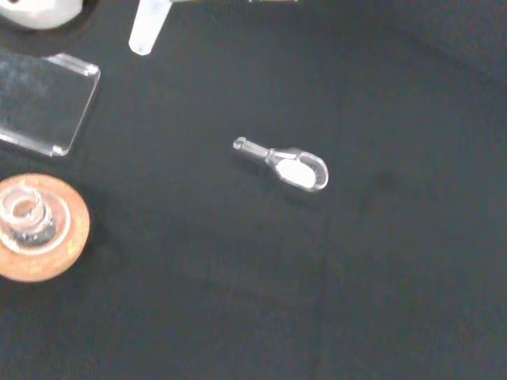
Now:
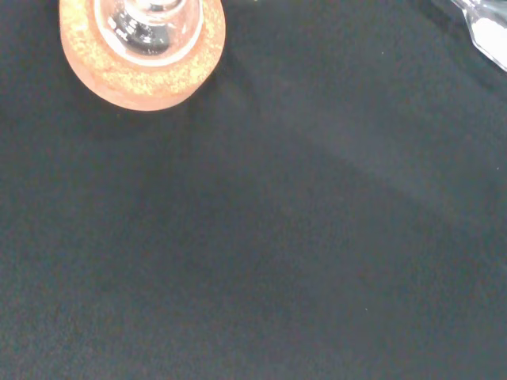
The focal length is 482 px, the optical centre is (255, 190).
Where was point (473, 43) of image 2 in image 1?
[279, 178]
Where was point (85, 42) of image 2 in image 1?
out of view
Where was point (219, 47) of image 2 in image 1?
[85, 229]
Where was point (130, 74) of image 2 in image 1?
[26, 262]
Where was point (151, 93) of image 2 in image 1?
[41, 271]
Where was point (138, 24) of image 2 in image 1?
[25, 232]
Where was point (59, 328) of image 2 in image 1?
out of view
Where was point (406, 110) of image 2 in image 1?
[239, 234]
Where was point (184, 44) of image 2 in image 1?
[60, 235]
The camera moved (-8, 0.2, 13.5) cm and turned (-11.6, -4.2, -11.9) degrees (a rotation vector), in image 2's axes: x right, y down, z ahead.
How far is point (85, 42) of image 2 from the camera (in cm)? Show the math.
Match in image 1: out of view, so can't triangulate
Depth by eye ≈ 22.1 cm
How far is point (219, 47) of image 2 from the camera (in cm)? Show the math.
Match in image 1: (85, 229)
Lens distortion: small
With the camera's turn undone = (85, 229) rotated by (11.6, 4.2, 11.9) degrees = (128, 100)
Shift in x = 128 − 219 = -91 px
Pixels from centre = 128 − 255 = -127 px
Depth = (focal length × move right − pixels from centre × move ahead) / shift = (482 × (-8) − (-127) × 13.5) / (-91) = (-3856 − (-1714.5)) / (-91) = -2141.5 / (-91) = 23.5 cm
